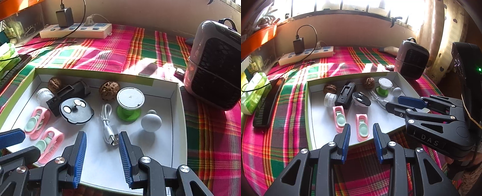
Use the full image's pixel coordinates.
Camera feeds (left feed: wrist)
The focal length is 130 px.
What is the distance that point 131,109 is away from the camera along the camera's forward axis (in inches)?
5.89

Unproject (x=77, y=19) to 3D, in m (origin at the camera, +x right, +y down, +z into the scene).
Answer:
(-0.171, -0.340, 0.462)

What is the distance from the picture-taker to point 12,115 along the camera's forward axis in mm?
151

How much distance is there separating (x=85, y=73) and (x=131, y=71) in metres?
0.092

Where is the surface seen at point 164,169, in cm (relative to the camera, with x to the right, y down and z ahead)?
(3.2, 4.7, 7.6)

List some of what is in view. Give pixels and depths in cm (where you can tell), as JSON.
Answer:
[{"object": "round black lid", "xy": [76, 112], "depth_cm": 15.9}, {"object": "shallow white tray", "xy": [179, 121], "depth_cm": 15.0}, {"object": "grey knob", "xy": [151, 122], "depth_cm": 15.1}, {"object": "plaid cloth", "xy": [225, 151]}, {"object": "white USB cable", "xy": [107, 121]}]

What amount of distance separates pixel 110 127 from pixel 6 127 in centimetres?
15.8

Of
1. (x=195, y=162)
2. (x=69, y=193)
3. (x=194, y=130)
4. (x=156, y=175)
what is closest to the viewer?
(x=156, y=175)

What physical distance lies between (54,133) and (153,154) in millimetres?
122

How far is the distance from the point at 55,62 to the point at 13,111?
15.2cm

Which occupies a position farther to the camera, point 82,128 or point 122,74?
point 122,74

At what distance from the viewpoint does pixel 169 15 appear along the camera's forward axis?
1.237 feet

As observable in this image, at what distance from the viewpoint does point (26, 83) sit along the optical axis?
177mm

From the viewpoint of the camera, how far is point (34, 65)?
10.22 inches

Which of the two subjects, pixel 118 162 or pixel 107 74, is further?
pixel 107 74

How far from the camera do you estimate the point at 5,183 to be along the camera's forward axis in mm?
40

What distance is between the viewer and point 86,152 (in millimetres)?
142

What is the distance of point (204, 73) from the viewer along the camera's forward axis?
16.3 cm
